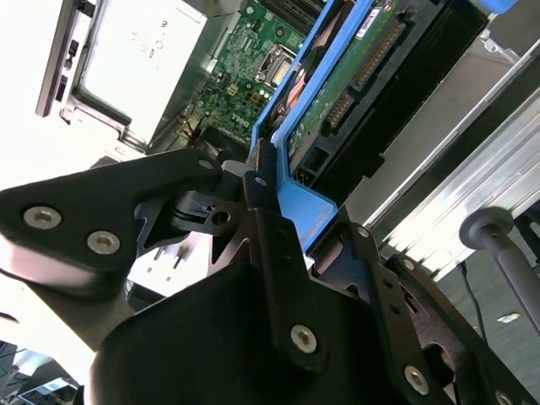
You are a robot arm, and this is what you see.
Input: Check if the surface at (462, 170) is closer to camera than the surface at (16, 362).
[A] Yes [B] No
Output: A
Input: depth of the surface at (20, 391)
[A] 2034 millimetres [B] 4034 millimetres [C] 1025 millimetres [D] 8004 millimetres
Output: A
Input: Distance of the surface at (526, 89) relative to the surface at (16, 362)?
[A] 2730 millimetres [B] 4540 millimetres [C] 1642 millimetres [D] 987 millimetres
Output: A
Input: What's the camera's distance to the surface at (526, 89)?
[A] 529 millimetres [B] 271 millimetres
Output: B
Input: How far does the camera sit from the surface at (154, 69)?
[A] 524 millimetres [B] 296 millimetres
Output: B
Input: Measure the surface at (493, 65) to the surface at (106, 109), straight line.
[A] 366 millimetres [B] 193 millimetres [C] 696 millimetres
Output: A
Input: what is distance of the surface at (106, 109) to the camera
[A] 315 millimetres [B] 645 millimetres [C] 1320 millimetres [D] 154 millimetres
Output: A
